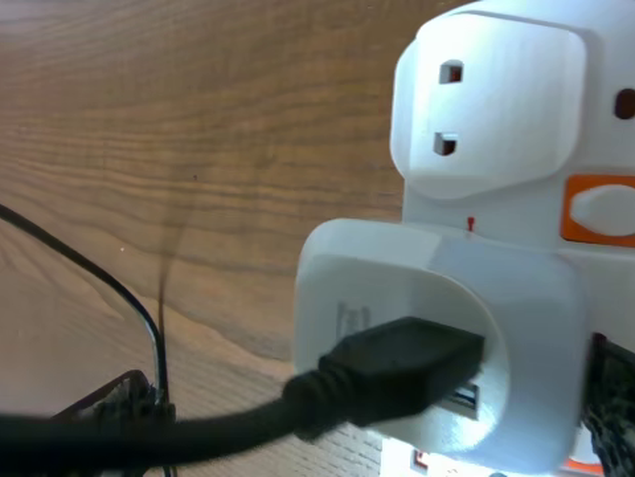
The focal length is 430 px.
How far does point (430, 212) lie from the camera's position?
115 millimetres

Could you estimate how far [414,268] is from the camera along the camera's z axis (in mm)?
84

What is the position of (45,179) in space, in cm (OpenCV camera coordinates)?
(-20.2, -4.4, 33.6)

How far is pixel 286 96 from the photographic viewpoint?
0.182 meters

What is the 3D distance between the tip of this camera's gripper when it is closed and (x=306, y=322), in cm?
2.0

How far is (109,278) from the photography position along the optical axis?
0.280 metres

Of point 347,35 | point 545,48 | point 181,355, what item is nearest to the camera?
point 545,48

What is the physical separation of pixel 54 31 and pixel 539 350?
14.51 inches

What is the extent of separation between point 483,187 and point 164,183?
18.5cm

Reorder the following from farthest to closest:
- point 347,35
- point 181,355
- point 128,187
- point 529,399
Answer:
point 128,187 > point 181,355 > point 347,35 > point 529,399

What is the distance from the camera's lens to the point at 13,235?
0.380 metres

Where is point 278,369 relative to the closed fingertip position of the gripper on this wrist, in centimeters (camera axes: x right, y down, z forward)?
(-2.5, 2.3, 9.7)

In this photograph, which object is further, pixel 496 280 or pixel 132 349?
pixel 132 349

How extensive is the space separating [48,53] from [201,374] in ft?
0.856

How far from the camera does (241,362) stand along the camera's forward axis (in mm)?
207

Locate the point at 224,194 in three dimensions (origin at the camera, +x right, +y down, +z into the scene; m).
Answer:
(-0.044, -0.021, 0.210)

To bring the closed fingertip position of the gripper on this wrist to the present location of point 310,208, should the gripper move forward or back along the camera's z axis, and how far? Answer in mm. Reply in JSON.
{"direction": "forward", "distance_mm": 82}

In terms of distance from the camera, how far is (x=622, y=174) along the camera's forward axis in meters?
0.088

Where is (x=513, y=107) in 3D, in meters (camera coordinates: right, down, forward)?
(0.047, -0.031, 0.098)

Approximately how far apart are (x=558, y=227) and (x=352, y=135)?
8.7 cm

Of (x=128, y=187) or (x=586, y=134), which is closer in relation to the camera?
(x=586, y=134)

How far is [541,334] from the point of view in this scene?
0.072 metres

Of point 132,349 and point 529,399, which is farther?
point 132,349

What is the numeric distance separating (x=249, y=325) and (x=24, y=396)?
0.295 meters

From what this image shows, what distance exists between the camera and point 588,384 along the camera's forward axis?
0.085 metres

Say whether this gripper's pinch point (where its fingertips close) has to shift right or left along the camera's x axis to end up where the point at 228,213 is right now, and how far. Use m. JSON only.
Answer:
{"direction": "left", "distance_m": 0.050}

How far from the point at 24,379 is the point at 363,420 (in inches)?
16.54
